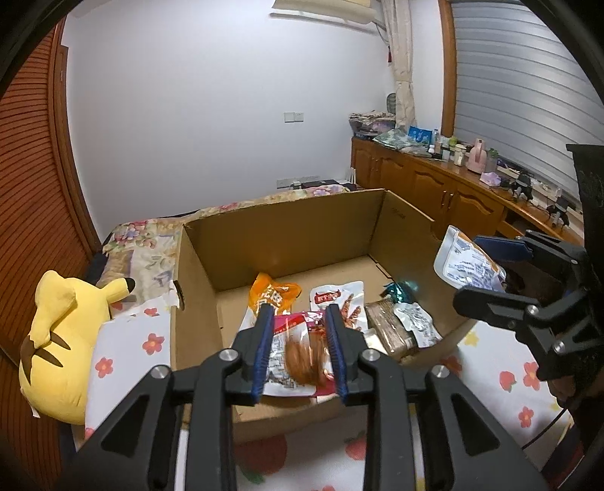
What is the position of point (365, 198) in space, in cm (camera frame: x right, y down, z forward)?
(9.7, -7.9, 33.5)

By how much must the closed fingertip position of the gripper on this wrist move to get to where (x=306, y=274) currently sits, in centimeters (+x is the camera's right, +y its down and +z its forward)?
(0.9, 0.2, 23.7)

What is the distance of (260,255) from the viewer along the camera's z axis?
1.067 ft

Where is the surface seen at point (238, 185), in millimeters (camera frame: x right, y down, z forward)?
(-533, -558, 1900)

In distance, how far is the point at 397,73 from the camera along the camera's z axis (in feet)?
4.636

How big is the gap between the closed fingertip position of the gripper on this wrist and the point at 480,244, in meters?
0.159

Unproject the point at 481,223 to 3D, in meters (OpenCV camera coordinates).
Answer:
(1.021, -0.150, 1.008)

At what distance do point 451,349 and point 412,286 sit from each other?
111 millimetres

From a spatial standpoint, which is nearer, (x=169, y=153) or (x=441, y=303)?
(x=441, y=303)

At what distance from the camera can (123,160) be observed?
1.350 metres

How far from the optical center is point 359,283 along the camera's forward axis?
306mm

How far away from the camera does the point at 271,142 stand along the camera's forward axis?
70.39 inches

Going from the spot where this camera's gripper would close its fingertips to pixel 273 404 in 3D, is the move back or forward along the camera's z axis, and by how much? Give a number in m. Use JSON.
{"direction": "forward", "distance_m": 0.072}

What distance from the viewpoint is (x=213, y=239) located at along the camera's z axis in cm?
28.5

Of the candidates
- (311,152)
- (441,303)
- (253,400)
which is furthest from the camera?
(311,152)

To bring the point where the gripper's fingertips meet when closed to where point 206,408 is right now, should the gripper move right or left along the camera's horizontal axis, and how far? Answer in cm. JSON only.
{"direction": "left", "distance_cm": 2.8}

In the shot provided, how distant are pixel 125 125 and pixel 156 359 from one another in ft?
6.161

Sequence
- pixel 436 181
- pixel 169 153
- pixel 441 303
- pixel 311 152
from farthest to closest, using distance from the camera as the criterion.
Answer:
pixel 311 152 → pixel 169 153 → pixel 436 181 → pixel 441 303

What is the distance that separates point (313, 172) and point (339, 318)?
2.131 metres

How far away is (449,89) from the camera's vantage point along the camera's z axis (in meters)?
1.193

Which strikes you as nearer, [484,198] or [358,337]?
[358,337]

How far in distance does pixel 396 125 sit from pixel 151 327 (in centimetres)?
213.5

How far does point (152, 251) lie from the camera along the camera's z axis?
87.5cm

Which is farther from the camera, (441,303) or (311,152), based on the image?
(311,152)

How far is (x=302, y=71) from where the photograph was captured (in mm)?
1496

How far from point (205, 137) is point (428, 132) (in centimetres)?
178.2

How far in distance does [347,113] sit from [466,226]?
1445 mm
